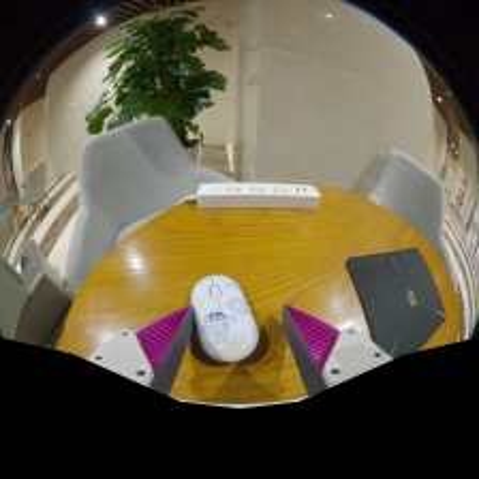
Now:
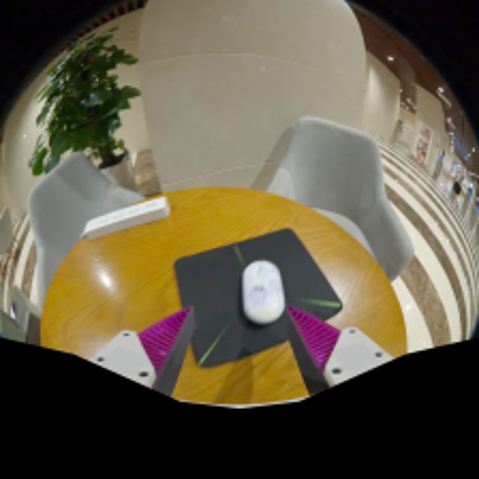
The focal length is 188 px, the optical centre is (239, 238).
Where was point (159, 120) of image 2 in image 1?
[272, 110]
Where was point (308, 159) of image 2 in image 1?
[394, 190]
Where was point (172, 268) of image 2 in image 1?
[345, 266]
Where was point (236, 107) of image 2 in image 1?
[343, 123]
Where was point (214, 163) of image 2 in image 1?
[312, 171]
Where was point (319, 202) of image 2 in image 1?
hidden
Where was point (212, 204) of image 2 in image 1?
[357, 209]
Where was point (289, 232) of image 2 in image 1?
[418, 251]
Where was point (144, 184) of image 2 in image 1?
hidden
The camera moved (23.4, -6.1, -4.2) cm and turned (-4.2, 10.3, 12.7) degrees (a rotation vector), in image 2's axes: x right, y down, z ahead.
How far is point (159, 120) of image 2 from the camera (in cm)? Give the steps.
Match in image 1: (272, 110)
Lens distortion: too large to triangulate
Estimated depth ≈ 59.3 cm
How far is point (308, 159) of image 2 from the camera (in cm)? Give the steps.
Match in image 1: (394, 190)
Lens distortion: too large to triangulate
Estimated depth ≈ 80.5 cm
